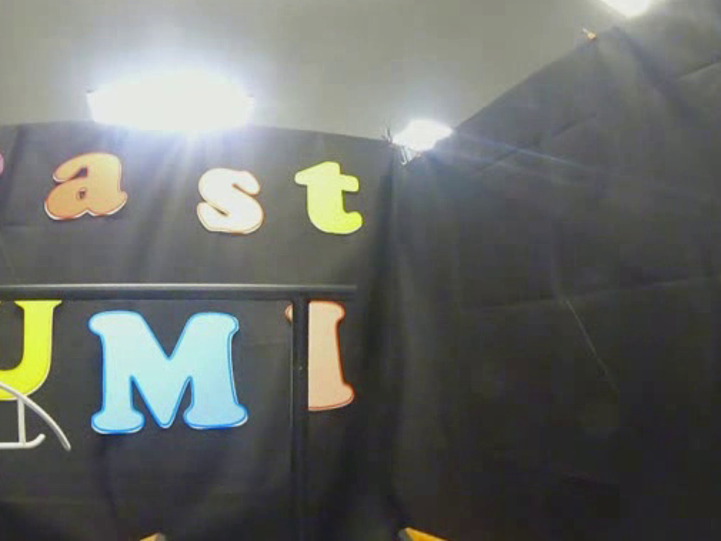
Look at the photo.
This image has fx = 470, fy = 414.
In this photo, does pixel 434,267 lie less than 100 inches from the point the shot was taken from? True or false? true
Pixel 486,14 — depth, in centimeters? Looks like 213.8 centimeters.
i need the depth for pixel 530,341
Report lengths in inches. Its depth is about 33.7 inches.
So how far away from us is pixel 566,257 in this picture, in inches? Close to 31.7 inches.
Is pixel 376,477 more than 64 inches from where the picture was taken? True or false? false
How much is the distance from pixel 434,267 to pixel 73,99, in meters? 2.612 meters or so.
